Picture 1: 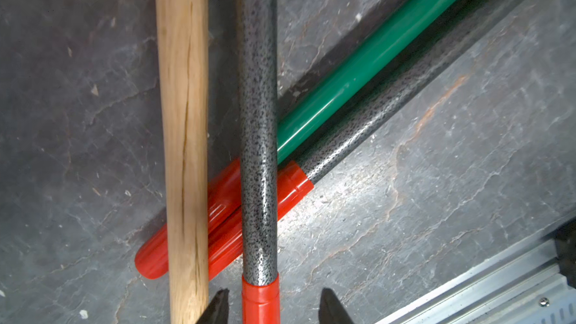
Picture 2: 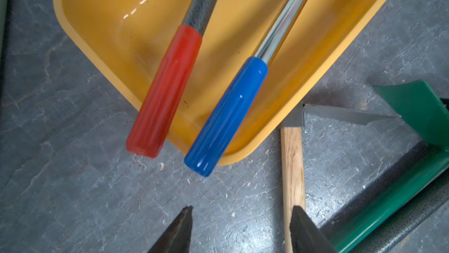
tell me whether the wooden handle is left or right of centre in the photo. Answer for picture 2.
right
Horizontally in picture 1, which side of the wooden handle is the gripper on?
right
